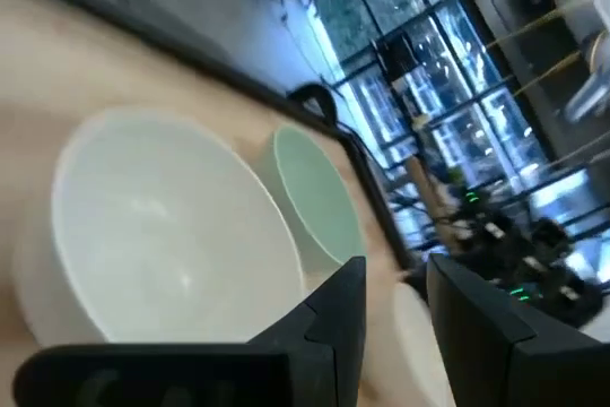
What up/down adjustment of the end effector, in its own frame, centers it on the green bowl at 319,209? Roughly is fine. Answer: Down: 9cm
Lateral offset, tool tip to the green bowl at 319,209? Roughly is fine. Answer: Left: 6cm
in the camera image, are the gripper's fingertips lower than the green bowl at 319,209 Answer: Yes
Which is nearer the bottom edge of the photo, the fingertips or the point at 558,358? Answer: The point at 558,358
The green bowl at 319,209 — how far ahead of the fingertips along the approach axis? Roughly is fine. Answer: 30cm
